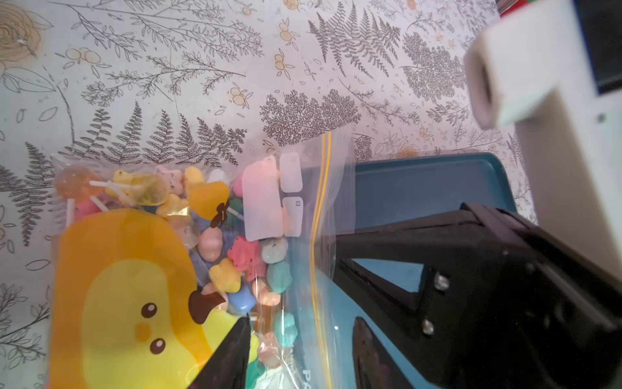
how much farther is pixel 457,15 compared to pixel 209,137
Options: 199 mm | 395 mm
199 mm
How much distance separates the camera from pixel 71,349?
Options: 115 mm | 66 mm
115 mm
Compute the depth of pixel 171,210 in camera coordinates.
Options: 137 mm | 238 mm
137 mm
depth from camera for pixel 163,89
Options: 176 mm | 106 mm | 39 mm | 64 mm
176 mm
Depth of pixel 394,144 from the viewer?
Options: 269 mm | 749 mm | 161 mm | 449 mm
269 mm
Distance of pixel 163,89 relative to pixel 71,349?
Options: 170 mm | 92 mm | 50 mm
170 mm
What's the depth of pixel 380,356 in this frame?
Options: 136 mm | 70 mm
70 mm
